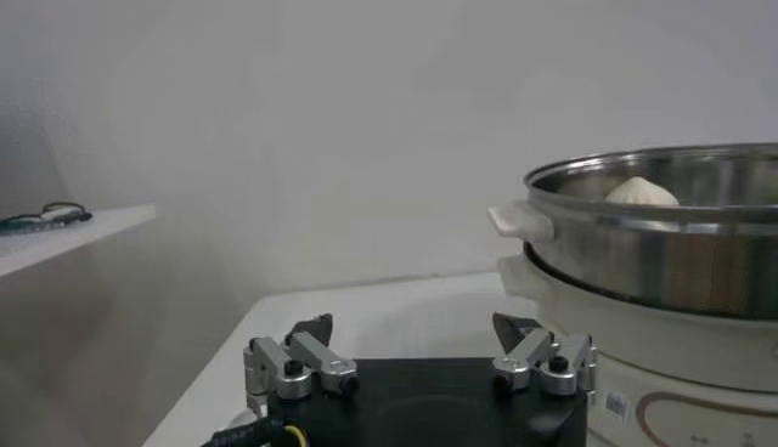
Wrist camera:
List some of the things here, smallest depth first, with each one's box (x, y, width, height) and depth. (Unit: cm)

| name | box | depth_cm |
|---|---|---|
| stainless steel steamer pot | [490, 143, 288, 176] | 24.2 |
| white electric cooker | [498, 255, 280, 192] | 28.6 |
| white steamed bun | [605, 176, 75, 29] | 42.1 |

